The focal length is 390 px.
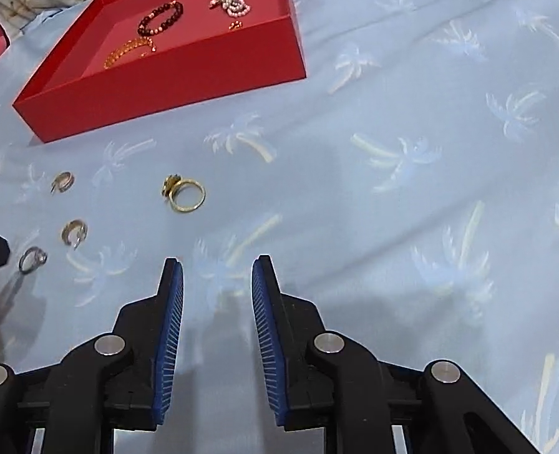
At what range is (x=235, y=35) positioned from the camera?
0.22 meters

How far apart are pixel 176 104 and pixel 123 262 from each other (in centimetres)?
13.2

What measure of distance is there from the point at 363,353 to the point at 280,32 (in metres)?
0.21

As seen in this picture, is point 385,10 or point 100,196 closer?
point 100,196

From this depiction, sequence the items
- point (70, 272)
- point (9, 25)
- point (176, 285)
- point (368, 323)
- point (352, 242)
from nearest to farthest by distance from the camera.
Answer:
point (176, 285)
point (368, 323)
point (352, 242)
point (70, 272)
point (9, 25)

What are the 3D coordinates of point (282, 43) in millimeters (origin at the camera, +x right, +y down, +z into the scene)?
(5, -117, 230)

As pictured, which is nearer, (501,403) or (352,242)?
(501,403)

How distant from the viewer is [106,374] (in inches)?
2.77

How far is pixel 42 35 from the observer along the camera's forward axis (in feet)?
1.51

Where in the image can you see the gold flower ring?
(183,191)

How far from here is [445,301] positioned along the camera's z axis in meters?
0.15

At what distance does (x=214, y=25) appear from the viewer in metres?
0.34

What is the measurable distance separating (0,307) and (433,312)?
24.0 cm

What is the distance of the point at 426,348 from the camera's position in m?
0.14

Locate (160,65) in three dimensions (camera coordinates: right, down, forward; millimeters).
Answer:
(-79, -110, 238)

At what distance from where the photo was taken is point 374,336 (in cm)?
14.7

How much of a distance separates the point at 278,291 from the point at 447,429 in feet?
0.20

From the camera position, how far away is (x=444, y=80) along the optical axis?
21.9cm
